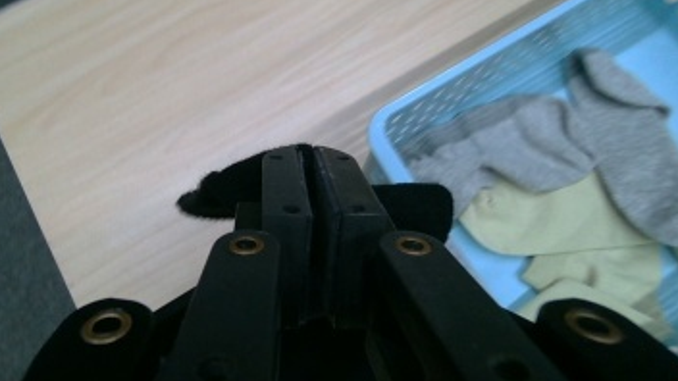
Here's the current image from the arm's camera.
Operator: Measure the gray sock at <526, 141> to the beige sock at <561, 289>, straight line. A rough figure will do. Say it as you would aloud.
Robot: Ten centimetres
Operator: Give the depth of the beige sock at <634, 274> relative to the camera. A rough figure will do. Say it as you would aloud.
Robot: Twenty-seven centimetres
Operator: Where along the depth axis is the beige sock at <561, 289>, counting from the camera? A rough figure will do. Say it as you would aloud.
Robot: Twenty-seven centimetres
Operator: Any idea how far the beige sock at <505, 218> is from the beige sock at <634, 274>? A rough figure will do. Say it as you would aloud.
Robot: Nine centimetres
